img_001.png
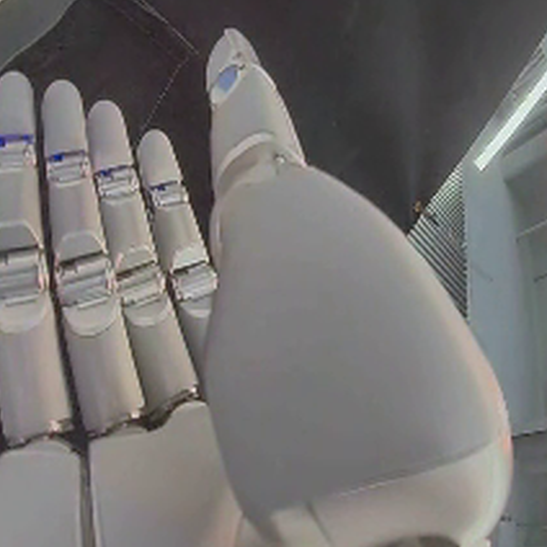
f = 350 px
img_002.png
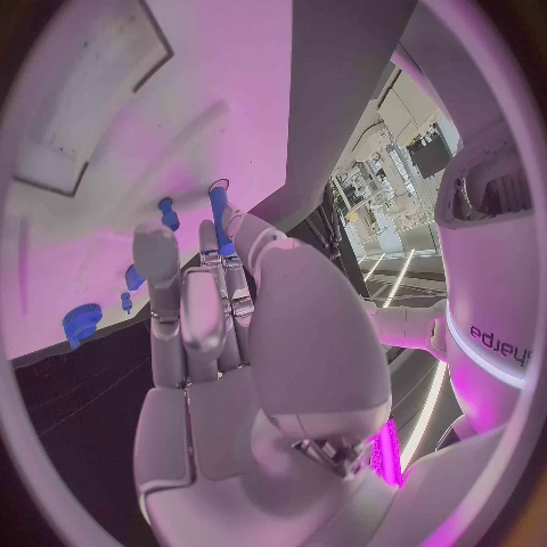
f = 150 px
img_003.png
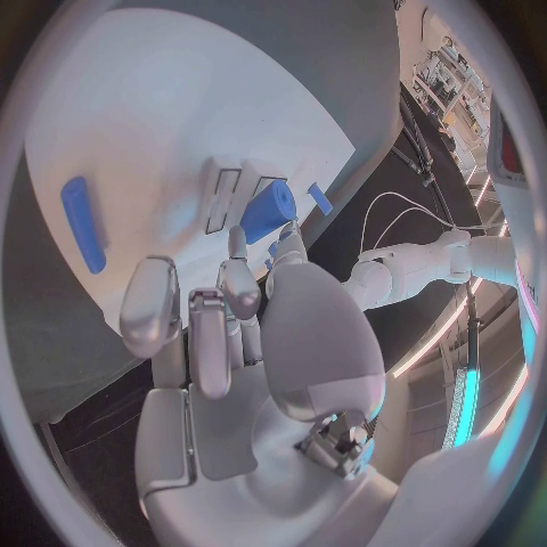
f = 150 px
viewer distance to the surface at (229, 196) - 11 cm
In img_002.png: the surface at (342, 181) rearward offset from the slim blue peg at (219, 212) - 285 cm
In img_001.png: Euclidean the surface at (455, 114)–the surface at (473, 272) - 105 cm
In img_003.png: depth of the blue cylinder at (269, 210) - 12 cm
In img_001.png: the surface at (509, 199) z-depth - 248 cm
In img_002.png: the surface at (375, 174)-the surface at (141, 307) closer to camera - the surface at (141, 307)
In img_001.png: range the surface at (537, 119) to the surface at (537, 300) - 121 cm
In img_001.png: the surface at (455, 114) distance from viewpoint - 95 cm
